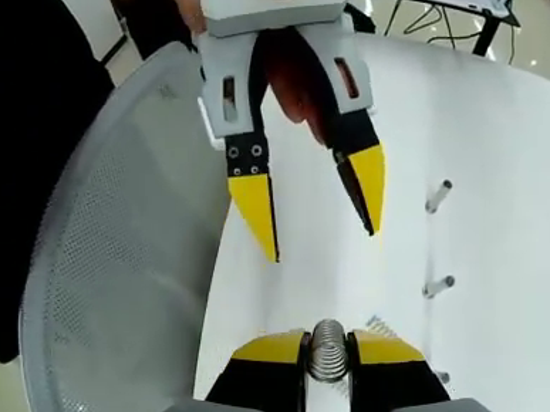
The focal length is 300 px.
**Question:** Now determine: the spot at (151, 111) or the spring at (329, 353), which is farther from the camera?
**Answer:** The spot at (151, 111).

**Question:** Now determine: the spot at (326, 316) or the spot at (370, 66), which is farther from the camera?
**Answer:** The spot at (370, 66).

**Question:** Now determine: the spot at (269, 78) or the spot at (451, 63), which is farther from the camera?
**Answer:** The spot at (451, 63).

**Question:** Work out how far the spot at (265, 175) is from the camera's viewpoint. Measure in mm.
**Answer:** 150 millimeters.

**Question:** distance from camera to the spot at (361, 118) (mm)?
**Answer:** 151 millimeters.

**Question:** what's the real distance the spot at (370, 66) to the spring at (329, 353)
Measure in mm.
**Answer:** 481 millimeters.

